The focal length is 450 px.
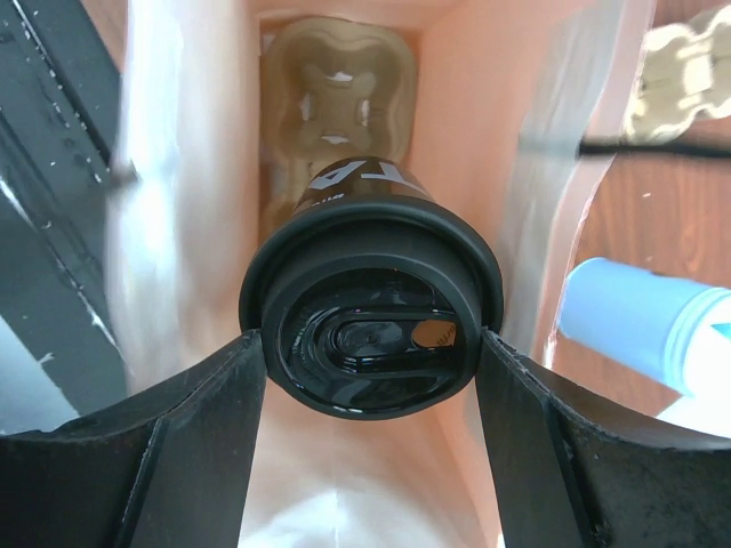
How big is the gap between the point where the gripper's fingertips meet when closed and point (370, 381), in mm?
16

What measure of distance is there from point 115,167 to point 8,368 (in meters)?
0.17

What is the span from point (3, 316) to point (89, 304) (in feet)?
0.17

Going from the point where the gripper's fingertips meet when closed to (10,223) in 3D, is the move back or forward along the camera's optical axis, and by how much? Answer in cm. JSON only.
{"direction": "forward", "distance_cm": 15.2}

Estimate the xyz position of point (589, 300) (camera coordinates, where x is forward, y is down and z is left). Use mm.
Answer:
(493, 22, -237)

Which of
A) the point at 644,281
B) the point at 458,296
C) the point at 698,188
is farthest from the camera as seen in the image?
the point at 698,188

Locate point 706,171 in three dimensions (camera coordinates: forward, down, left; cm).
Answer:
(58.0, -14.3, -43.4)

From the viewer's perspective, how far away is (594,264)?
1.714 feet

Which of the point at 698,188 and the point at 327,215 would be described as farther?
the point at 698,188

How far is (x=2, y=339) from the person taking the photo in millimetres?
316

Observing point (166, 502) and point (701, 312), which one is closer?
point (166, 502)

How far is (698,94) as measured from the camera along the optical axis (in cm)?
44.4

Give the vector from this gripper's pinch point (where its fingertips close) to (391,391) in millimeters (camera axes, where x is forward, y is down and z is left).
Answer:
(5, 20, -7)

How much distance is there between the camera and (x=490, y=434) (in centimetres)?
12.1

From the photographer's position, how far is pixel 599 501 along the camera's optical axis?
0.06m

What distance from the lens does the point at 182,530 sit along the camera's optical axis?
0.08 metres

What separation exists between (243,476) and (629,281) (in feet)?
1.54

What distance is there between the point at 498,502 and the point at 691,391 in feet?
1.30

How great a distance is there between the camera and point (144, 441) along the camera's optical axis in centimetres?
6.5

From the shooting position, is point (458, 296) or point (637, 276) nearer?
point (458, 296)

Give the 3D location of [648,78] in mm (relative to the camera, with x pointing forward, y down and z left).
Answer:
(456, -208, -281)

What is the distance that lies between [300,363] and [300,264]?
0.04 metres

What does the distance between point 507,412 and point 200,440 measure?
68 mm

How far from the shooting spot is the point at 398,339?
0.14m

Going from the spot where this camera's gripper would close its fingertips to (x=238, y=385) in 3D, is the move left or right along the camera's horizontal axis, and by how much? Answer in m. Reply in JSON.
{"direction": "left", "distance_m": 0.031}

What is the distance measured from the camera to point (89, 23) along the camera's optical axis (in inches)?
11.62

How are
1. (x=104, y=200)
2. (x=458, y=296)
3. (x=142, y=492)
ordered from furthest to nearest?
(x=104, y=200) → (x=458, y=296) → (x=142, y=492)
